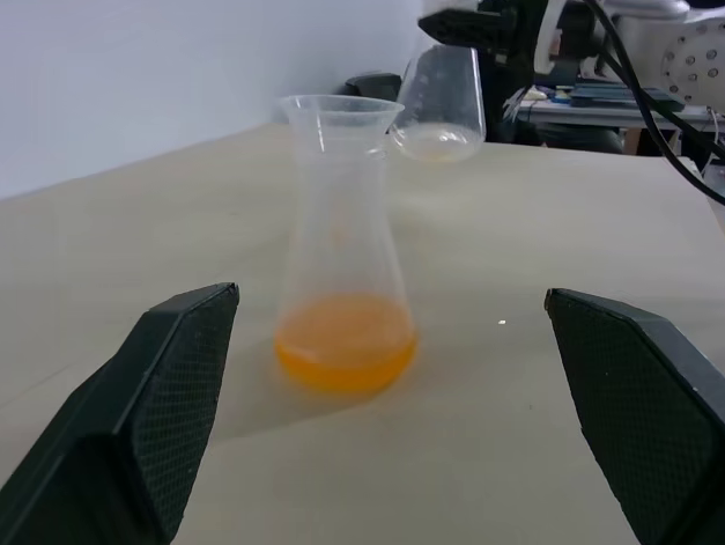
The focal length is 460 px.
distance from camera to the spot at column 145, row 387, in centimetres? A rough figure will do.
6 cm
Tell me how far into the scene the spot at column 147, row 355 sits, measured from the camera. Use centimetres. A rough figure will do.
6 cm
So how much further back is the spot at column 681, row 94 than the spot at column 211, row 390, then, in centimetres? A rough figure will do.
21 cm
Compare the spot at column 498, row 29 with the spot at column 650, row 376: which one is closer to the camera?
the spot at column 650, row 376
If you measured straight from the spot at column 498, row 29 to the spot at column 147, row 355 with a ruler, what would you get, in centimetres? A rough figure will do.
33 cm
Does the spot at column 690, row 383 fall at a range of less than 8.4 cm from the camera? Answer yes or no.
yes
